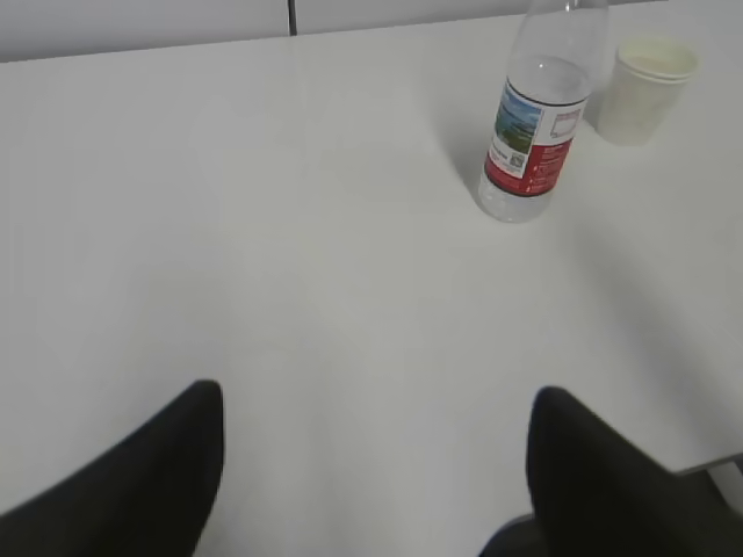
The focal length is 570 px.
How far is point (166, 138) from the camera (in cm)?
54.9
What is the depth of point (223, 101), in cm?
59.6
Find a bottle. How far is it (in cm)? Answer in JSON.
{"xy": [536, 129], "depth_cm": 40.7}
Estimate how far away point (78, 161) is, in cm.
52.1
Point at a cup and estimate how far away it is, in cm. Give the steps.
Location: (647, 88)
Opposite edges: (613, 71), (670, 109)
Span in the image = √((670 − 613)² + (109 − 71)²) = 69 px
Real span ≈ 6.1 cm
Depth = focal length × real span / span in the image = 570 × 6.1 / 69 = 50.4 cm
